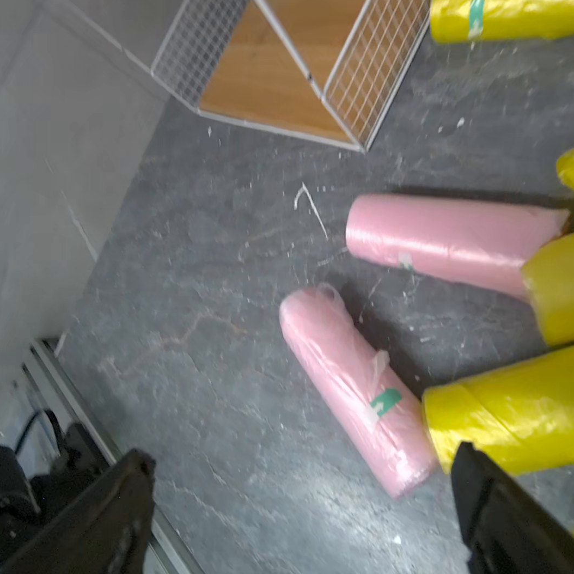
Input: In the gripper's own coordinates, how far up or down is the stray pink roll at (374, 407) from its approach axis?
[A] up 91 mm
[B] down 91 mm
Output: [B] down 91 mm
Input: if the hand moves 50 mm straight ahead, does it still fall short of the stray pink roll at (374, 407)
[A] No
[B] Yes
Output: [B] Yes
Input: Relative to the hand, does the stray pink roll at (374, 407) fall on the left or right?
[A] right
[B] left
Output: [A] right
